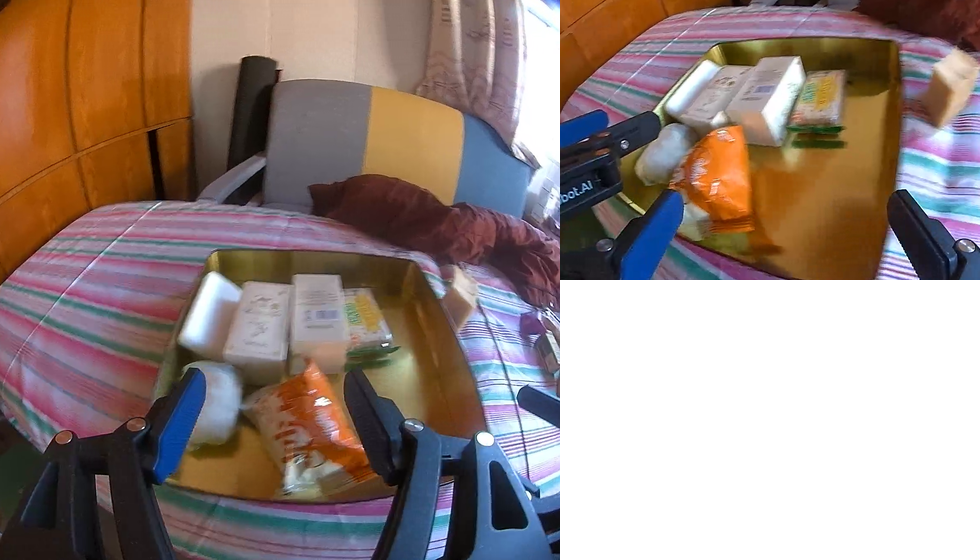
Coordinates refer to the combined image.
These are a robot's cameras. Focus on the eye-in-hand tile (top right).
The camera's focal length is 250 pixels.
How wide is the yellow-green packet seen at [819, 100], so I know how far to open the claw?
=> 5.1 cm
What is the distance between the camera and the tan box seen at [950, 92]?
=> 21.1 cm
